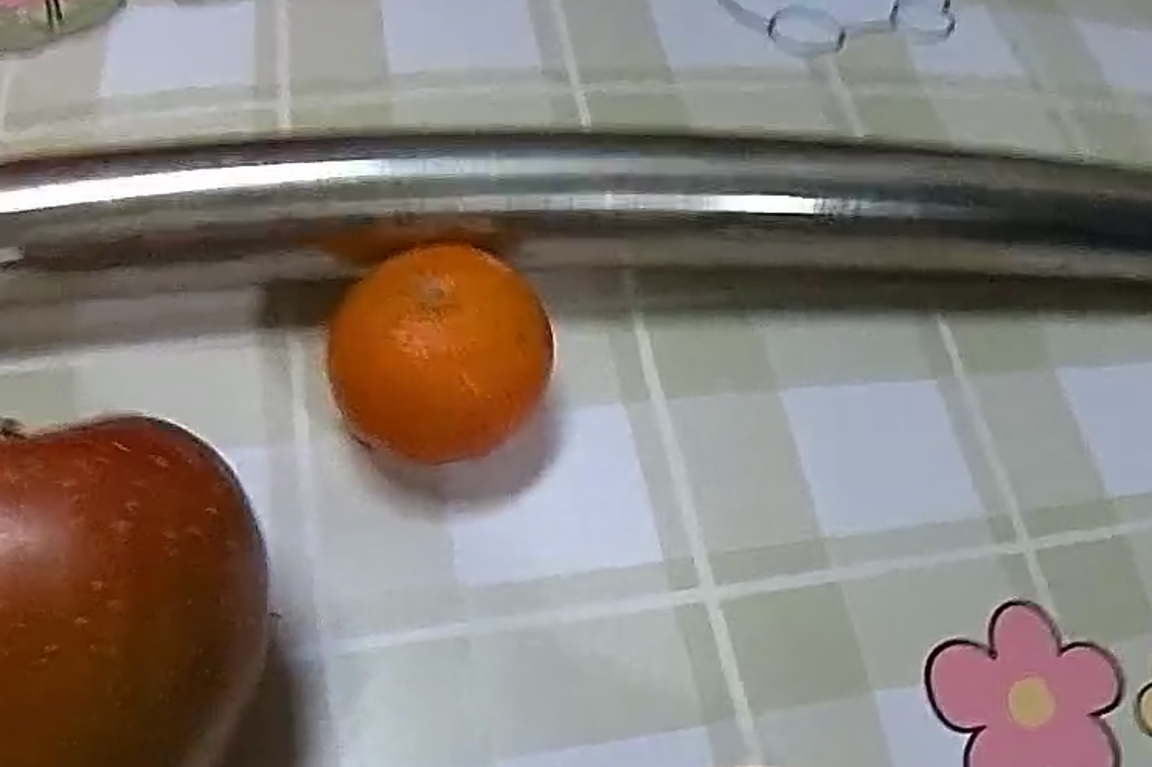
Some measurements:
If the photo were flipped vertically, which side would the red apple be on, left or right? Format: JSON

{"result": "left"}

Suppose a depth sensor's output is colored so far things are bright and near things are dark. Which of the mandarin at (443, 353) or the red apple shows up darker? Format: JSON

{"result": "the red apple"}

If a depth image from this camera shows near things brighter, would the mandarin at (443, 353) appear darker than the red apple? Format: JSON

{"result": "yes"}

If the robot turned its wrist camera as little as possible so that the red apple just slipped out of view, would it turn right or left? Format: JSON

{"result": "right"}

With y pointing up, when moving the mouse from the mandarin at (443, 353) to the red apple, is the vertical offset negative or positive? Format: JSON

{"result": "negative"}

